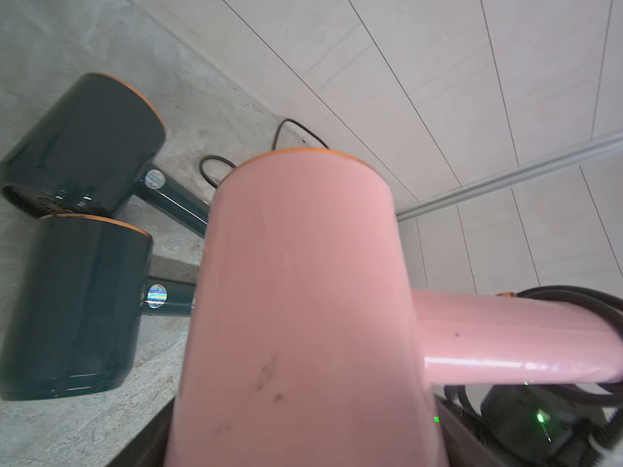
**I want to know how far the pink hair dryer near <303, 303> is from the camera.
A) 7.0 centimeters
B) 4.1 centimeters**
A) 7.0 centimeters

**Relative to the spot at pixel <34, 61>, how far back does the spot at pixel <407, 92> sit?
A) 25.7 centimeters
B) 15.2 centimeters**
A) 25.7 centimeters

**Depth check: is the spot at pixel <51, 248> in front of the spot at pixel <528, 157> from the camera's point of view?
A) No
B) Yes**
B) Yes

